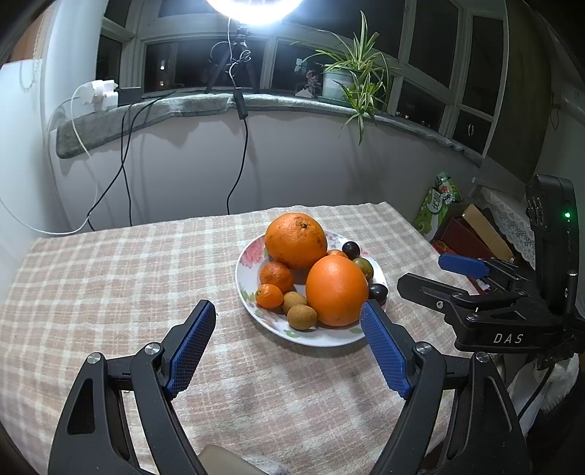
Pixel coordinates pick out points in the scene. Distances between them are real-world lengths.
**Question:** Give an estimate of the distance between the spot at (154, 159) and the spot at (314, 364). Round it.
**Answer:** 0.48 m.

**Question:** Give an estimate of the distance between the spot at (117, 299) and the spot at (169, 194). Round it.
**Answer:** 0.32 m.

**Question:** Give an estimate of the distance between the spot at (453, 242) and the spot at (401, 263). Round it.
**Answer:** 0.56 m.

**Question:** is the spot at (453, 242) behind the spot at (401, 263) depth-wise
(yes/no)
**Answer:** Yes.

